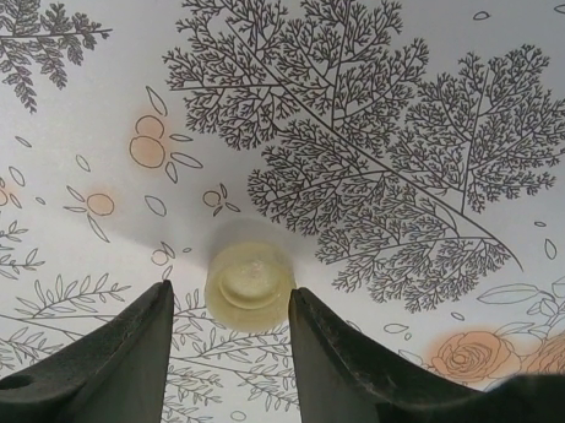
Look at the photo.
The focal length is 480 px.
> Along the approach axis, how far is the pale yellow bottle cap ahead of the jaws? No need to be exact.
0.01 metres
